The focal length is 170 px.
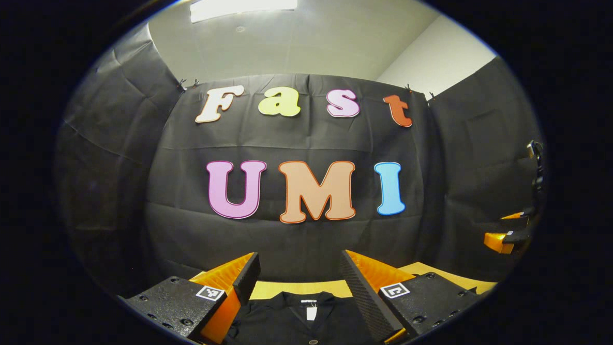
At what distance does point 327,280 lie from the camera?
58.7cm

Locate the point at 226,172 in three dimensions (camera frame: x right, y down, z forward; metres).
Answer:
(-0.366, -0.001, 0.686)

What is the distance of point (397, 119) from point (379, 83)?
342mm

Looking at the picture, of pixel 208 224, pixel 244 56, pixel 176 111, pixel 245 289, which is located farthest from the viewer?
pixel 244 56

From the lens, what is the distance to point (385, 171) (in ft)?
2.341

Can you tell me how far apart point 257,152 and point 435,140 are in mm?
1078

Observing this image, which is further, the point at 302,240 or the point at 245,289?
the point at 302,240

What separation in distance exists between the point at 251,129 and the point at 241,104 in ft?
0.704

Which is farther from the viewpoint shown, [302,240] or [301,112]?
[301,112]

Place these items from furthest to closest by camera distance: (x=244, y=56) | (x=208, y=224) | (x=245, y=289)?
(x=244, y=56), (x=208, y=224), (x=245, y=289)

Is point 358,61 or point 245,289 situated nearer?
point 245,289

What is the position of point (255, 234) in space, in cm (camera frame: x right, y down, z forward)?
(-21.2, 29.6, 62.5)

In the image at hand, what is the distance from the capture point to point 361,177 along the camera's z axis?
27.94 inches

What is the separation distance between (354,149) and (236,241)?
715mm

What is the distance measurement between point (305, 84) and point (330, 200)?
2.466ft

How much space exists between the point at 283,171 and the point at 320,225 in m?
0.302

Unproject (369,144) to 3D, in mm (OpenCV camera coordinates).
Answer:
(306, -157, 749)

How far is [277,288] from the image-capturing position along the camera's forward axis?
499 millimetres

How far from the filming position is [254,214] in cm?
64.7

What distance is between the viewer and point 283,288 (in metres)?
0.508

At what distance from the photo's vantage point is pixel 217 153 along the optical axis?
71.0 cm

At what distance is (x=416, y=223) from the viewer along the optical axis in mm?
658

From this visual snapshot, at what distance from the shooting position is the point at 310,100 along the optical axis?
2.652 ft
